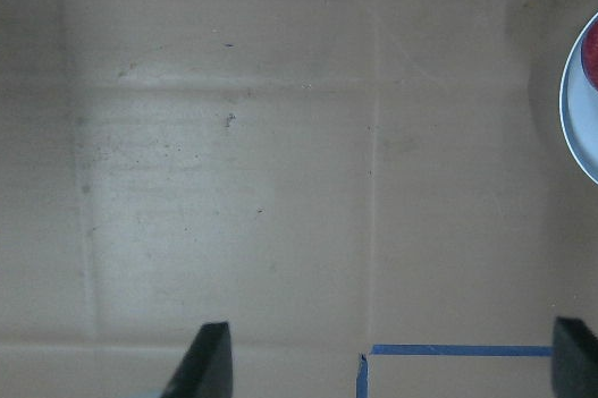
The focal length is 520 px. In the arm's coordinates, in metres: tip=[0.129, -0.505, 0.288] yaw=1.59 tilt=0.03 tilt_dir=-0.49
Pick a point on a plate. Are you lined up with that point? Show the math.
Plate: pixel (590, 117)
Spot straight below the gripper: (370, 171)
Gap right in the image ≈ 0.179 m
Gap up in the image ≈ 0.044 m
Image right, in the arm's axes = (cos(yaw), sin(yaw)) = (cos(1.59), sin(1.59)) = (-0.019, 1.000)
Image up, in the arm's axes = (-sin(yaw), cos(yaw)) = (-1.000, -0.019)
Move = gap right * image right + gap up * image up = 0.179 * (-0.019, 1.000) + 0.044 * (-1.000, -0.019) = (-0.047, 0.178) m
New position = tip + move = (0.129, -0.505) + (-0.047, 0.178) = (0.082, -0.327) m
Length of the move = sqrt((-0.047)^2 + 0.178^2) = 0.184 m
Lined up (within 0.02 m)? 0.184 >= 0.02, so no
